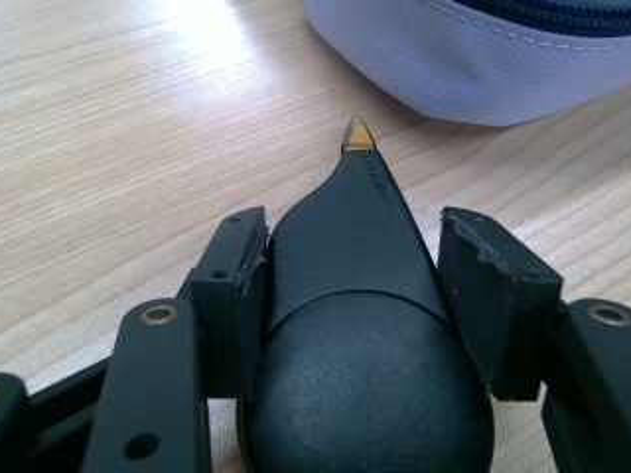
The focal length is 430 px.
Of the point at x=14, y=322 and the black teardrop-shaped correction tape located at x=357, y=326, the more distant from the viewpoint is the point at x=14, y=322.
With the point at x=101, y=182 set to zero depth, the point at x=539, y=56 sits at -3 cm.
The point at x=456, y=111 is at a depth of 11 cm.
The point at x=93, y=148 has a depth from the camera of 13 cm.
